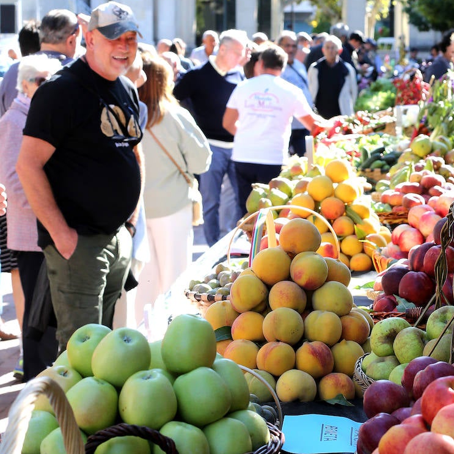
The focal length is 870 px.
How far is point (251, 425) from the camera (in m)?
1.802
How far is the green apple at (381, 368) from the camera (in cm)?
254.3
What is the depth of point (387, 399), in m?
2.010
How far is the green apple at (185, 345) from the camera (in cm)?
180.1
